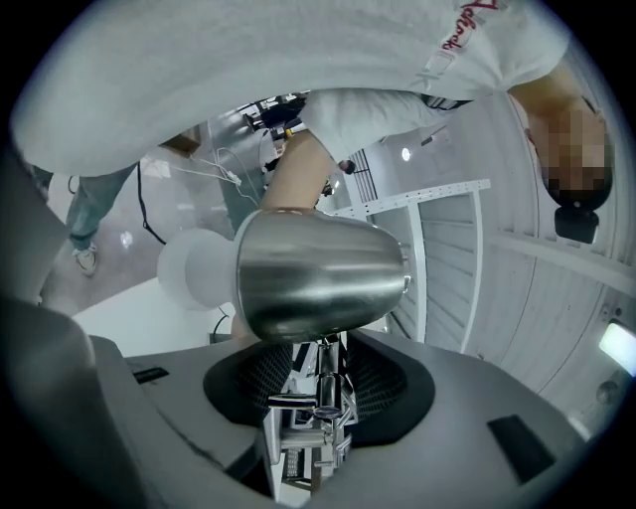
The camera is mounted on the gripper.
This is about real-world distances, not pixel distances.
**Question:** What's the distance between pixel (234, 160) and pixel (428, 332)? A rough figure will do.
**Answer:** It comes to 285 centimeters.

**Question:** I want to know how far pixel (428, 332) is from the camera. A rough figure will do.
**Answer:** It's about 126 centimeters away.

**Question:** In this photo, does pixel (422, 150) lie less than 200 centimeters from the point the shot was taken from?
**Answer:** no

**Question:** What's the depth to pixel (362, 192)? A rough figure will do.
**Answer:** Close to 564 centimeters.

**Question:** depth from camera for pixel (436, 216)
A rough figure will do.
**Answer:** I'd say 87 centimeters.

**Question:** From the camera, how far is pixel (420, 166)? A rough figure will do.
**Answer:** The camera is 415 centimeters from pixel (420, 166).

